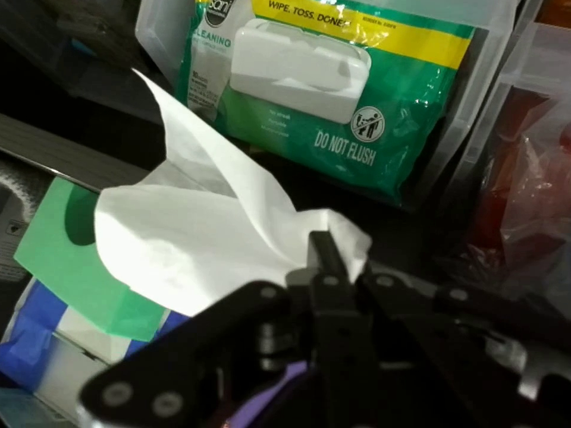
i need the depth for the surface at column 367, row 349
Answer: Approx. 9 centimetres.
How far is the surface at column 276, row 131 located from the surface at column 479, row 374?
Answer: Approx. 33 centimetres.
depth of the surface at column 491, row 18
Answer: Approx. 30 centimetres.
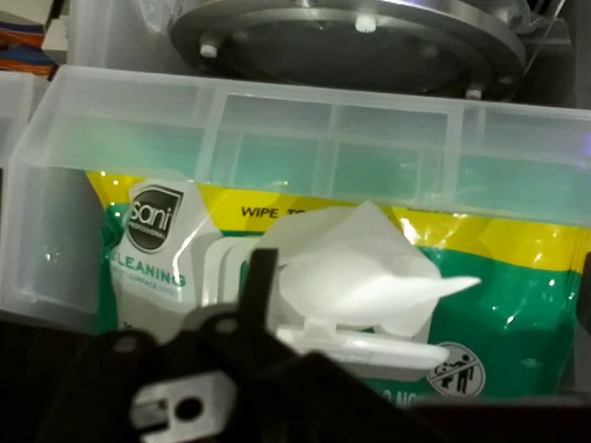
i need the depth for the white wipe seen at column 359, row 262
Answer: Approx. 21 centimetres.
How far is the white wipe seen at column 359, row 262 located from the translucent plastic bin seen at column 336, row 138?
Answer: Approx. 5 centimetres.
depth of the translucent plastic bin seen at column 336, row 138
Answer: Approx. 23 centimetres.
